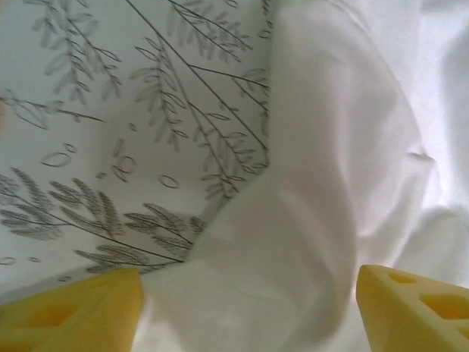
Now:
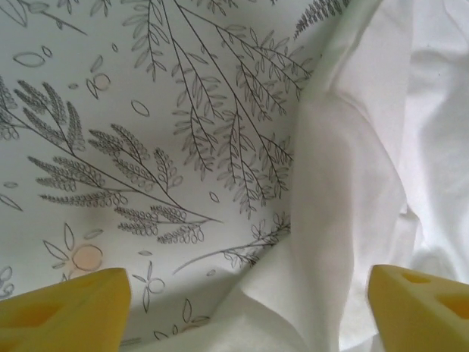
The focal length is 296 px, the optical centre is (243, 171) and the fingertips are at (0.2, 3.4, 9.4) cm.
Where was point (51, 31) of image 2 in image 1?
[70, 127]
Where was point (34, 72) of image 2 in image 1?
[63, 170]
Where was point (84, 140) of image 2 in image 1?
[122, 224]
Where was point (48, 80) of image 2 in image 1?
[76, 175]
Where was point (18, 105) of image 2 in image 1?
[55, 205]
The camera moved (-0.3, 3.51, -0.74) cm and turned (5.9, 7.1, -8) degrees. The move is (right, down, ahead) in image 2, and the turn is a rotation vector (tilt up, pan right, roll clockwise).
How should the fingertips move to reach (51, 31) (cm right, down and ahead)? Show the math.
Same point in image 1: (70, 127)
Lens distortion: small
Without the rotation = (70, 127) rotated by (-5.9, -7.1, 8) degrees = (26, 127)
Disparity in y = 127 - 31 = 96 px
Pixels from centre = 127 - 171 = -44 px
Depth = (focal length · move down - pixels from centre · move ahead) / disparity = (296 · 3.51 - (-44) · (-0.74)) / 96 = (1038.96 - 32.56) / 96 = 1006.4 / 96 = 10.5 cm
Right of the camera = (x - centre x) · depth / focal length = (51 - 243) · 10.5 / 296 = -6.8 cm
Down from the camera = (y - centre y) · depth / focal length = (31 - 171) · 10.5 / 296 = -5.0 cm
Offset = (right, down, depth) - fingertips = (-6.8, -5.0, 10.5) - (0.2, 3.4, 9.4) = (-7.0, -8.4, 1.1) cm
If I closed now, would that point be between the fingertips? no
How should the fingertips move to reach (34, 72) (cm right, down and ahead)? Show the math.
Same point in image 1: (63, 170)
Lens distortion: small
Without the rotation = (63, 170) rotated by (-5.9, -7.1, 8) degrees = (8, 172)
Disparity in y = 172 - 72 = 100 px
Pixels from centre = 172 - 171 = 1 px
Depth = (focal length · move down - pixels from centre · move ahead) / disparity = (296 · 3.51 - 1 · (-0.74)) / 100 = (1038.96 - (-0.74)) / 100 = 1039.7 / 100 = 10.4 cm
Right of the camera = (x - centre x) · depth / focal length = (34 - 243) · 10.4 / 296 = -7.3 cm
Down from the camera = (y - centre y) · depth / focal length = (72 - 171) · 10.4 / 296 = -3.5 cm
Offset = (right, down, depth) - fingertips = (-7.3, -3.5, 10.4) - (0.2, 3.4, 9.4) = (-7.5, -6.9, 1.0) cm
If I closed now, would that point be between the fingertips? no
